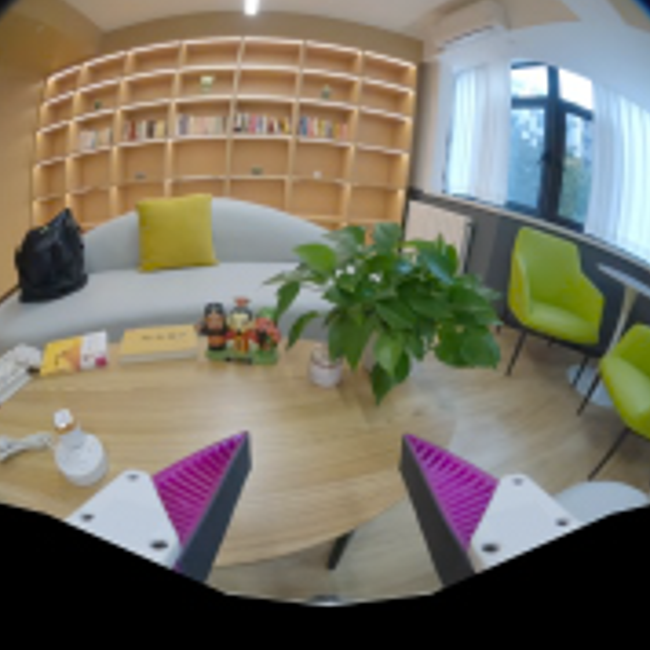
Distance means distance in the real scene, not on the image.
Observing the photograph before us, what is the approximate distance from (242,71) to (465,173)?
2.297 meters

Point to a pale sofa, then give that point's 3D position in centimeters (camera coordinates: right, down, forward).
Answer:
(177,293), at (-57.8, -11.9, 115.3)

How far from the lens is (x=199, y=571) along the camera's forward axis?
70mm

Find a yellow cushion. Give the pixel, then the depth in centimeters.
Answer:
(173, 231), 137.3 centimeters

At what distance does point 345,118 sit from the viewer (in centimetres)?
267.5

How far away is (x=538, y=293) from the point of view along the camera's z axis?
1750 mm

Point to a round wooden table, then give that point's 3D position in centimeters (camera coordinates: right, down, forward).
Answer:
(286,421), at (-7.1, 17.9, 57.0)

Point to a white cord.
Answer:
(20, 447)

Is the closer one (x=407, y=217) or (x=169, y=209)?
(x=169, y=209)

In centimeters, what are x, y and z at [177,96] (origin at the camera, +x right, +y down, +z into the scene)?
(-130.2, -197.3, 200.4)

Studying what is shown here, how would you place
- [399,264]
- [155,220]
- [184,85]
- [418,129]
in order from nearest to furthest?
[399,264] < [155,220] < [184,85] < [418,129]

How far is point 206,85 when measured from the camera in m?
2.064

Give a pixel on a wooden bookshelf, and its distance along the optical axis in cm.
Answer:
[231, 122], 230.8 cm

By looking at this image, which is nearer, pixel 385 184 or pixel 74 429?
pixel 74 429

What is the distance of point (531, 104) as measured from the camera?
1.894 metres

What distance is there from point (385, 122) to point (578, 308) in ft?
8.340

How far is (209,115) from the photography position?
231.0 centimetres

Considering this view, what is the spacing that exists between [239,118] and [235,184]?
64.0 centimetres

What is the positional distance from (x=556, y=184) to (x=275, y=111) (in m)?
2.651

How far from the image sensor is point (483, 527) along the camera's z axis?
72 millimetres

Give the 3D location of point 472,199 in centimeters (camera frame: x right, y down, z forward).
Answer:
(134.1, -113.7, 251.6)

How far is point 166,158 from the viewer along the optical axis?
2.282m

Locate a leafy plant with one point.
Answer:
[385,290]
